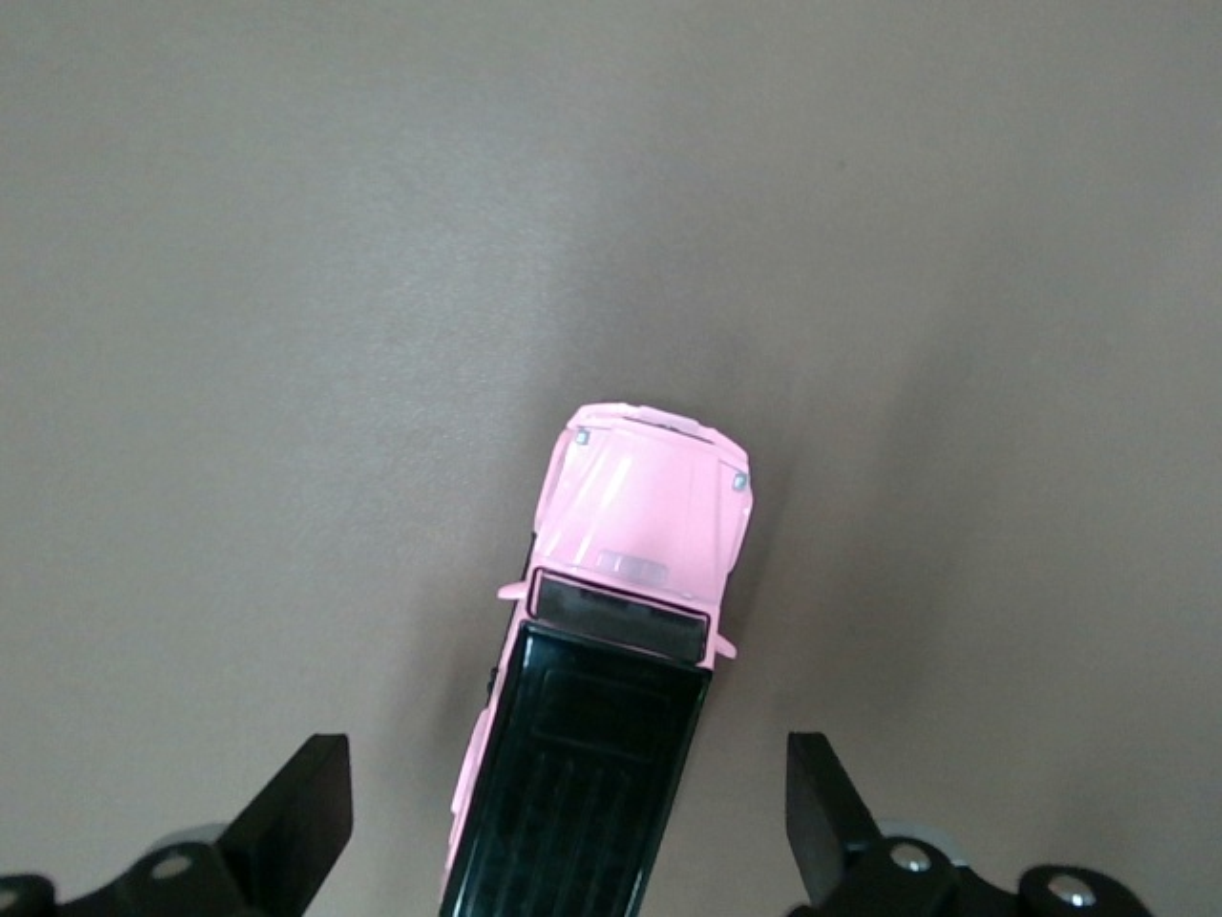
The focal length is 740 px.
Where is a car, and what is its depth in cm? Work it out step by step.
Location: (583, 730)
Endpoints: (503, 651), (702, 696)
Size in the image = √((702 - 503)² + (696 - 651)²) = 204 px
True size ≈ 4.4 cm
Depth = focal length · true size / size in the image = 740 · 4.4 / 204 = 16.0 cm
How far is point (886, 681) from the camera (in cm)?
20.6
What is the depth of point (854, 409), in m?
0.201
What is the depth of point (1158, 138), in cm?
19.9
